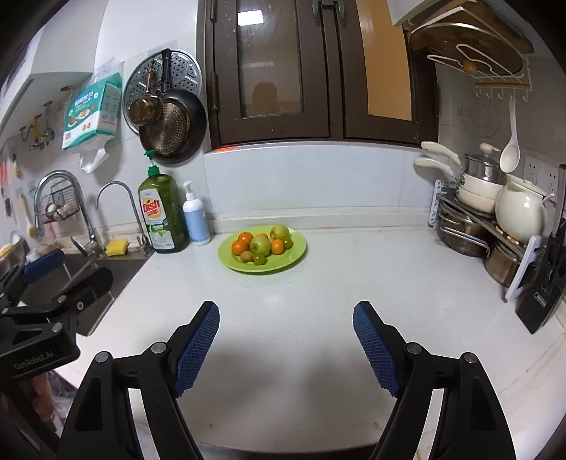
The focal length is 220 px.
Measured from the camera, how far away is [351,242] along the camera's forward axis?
0.575 m

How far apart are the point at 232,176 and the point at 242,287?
32.8cm

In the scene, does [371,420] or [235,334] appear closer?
[371,420]

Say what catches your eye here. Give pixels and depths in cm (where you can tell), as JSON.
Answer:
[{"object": "pot rack", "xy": [521, 270]}, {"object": "pale wall", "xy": [311, 176], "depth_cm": 59.5}, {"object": "white counter", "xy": [318, 283], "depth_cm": 44.0}]

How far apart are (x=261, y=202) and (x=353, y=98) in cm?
43.2

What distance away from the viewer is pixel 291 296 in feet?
1.344

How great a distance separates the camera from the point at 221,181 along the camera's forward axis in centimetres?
60.3

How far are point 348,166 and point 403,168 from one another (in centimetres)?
18.1

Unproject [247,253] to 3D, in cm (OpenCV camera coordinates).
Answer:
(-8.8, 2.5, 50.5)

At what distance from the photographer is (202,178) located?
597mm

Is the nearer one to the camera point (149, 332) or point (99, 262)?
point (149, 332)

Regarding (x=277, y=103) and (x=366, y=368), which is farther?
(x=277, y=103)

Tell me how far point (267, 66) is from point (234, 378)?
765 millimetres

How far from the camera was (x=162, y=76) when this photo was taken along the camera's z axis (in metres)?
0.409

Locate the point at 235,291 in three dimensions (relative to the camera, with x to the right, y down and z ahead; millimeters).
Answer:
(-102, 98, 430)

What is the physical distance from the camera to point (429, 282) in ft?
1.322

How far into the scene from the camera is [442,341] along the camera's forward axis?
0.269m

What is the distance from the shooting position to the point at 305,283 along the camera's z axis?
440mm
